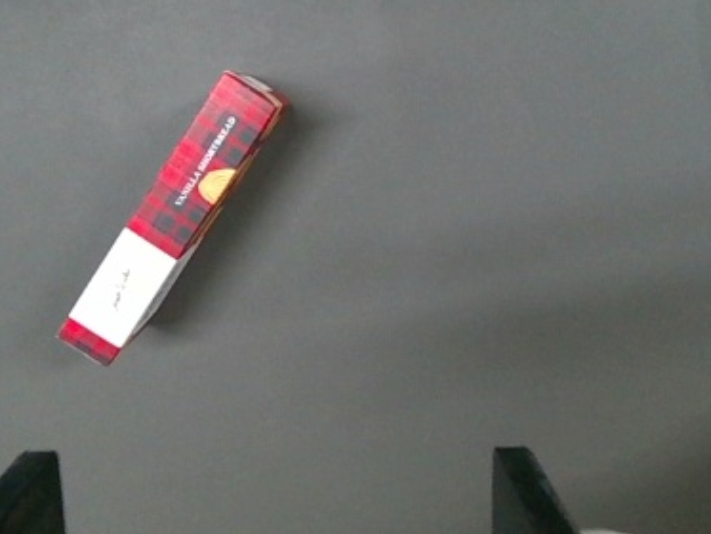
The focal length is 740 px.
| depth of the point at (69,262) | 0.554 meters |
| viewer distance to the point at (296,100) | 0.530 meters |
| camera depth of the point at (654,441) | 0.599 meters |
| depth of the point at (2,325) | 0.564 meters |
